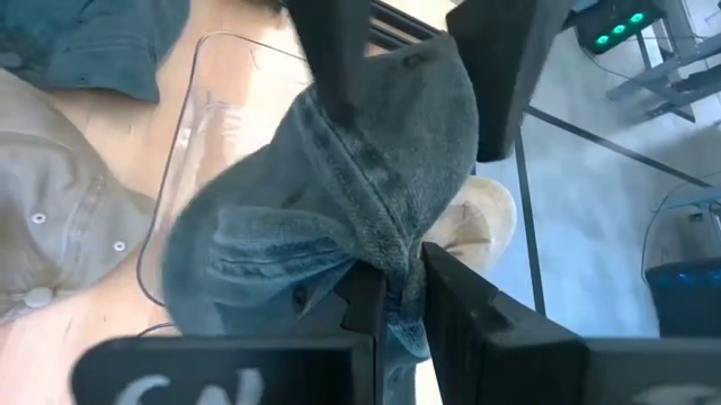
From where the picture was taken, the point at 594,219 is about 233cm away.
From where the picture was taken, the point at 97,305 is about 32cm away.
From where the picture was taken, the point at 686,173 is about 320cm away.
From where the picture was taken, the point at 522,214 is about 201cm away.
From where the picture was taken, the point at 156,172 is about 37cm away.
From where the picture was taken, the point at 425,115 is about 10cm away.
